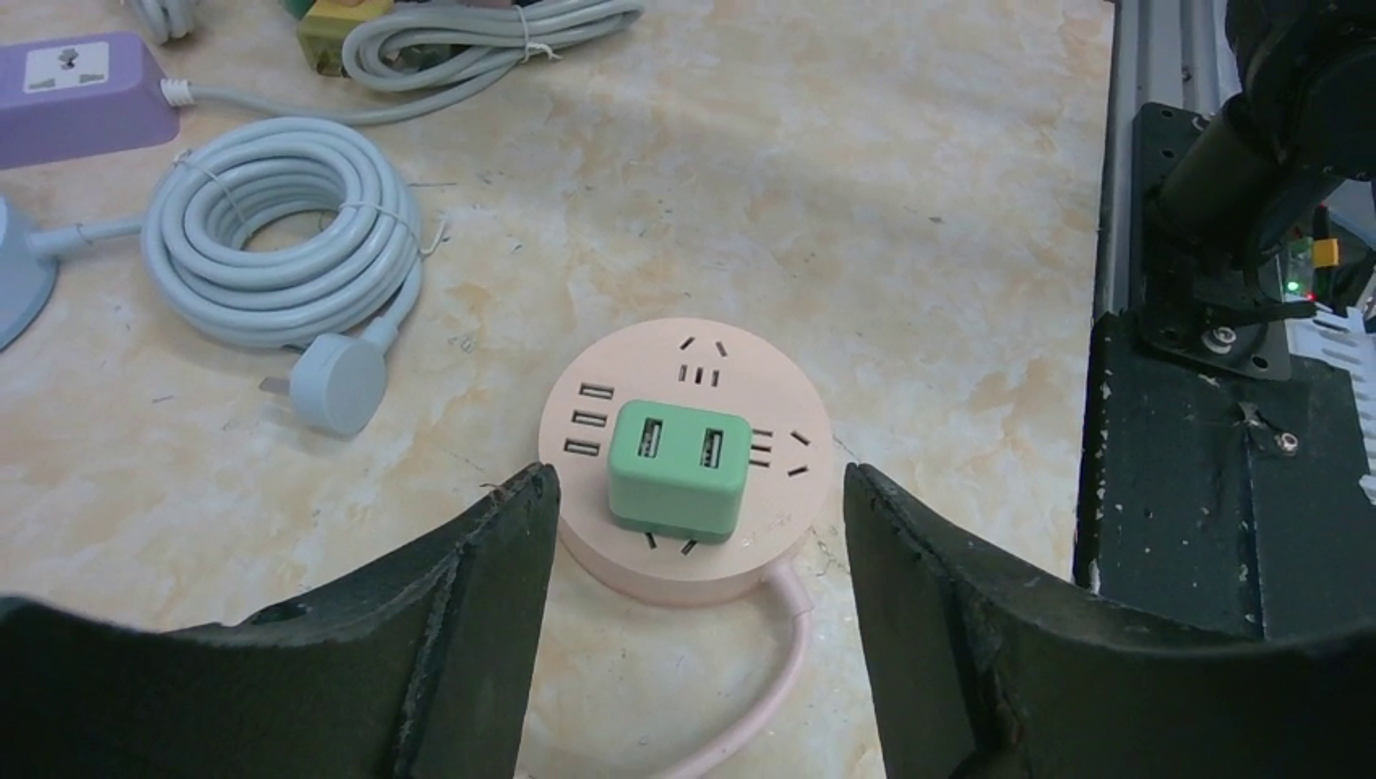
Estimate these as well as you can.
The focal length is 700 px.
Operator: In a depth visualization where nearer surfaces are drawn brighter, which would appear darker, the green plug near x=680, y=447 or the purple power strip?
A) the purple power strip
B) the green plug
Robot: A) the purple power strip
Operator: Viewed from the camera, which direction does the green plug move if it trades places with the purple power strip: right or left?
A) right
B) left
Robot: B) left
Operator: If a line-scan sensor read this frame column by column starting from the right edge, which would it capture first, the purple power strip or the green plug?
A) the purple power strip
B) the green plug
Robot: B) the green plug
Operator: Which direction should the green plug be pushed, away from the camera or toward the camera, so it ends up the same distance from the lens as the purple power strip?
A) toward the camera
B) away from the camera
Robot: B) away from the camera
